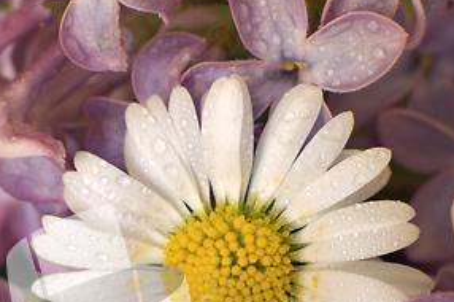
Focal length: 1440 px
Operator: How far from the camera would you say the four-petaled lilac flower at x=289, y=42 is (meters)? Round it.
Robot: The camera is 0.09 m from the four-petaled lilac flower at x=289, y=42.
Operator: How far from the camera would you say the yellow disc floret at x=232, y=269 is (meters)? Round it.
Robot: The camera is 0.09 m from the yellow disc floret at x=232, y=269.
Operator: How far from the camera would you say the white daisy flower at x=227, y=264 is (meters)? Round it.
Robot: The camera is 0.09 m from the white daisy flower at x=227, y=264.
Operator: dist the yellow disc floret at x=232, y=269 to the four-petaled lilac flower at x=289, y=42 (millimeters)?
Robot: It's about 15 mm.
